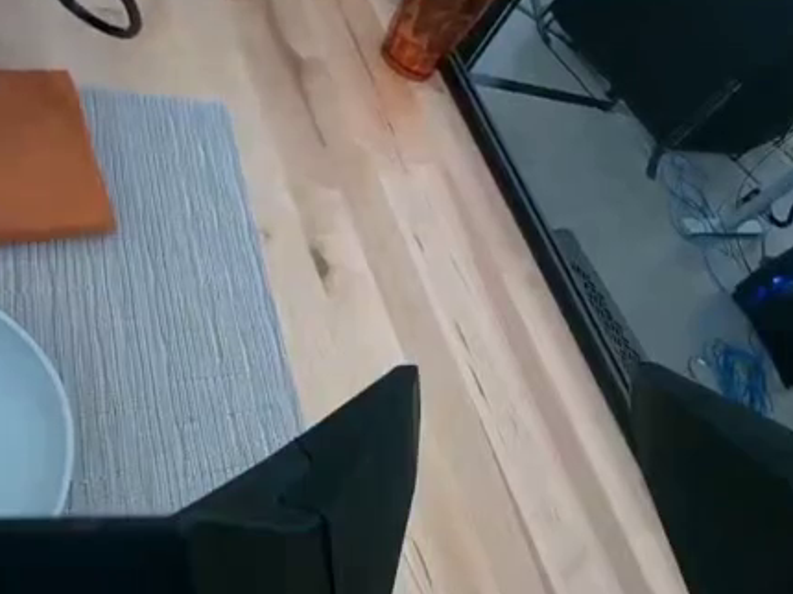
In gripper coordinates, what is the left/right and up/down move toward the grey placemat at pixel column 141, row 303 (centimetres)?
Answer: Move the gripper 20.5 centimetres left and 8.1 centimetres down.
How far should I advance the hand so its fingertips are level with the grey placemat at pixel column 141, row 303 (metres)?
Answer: That'd be 0.230 metres.
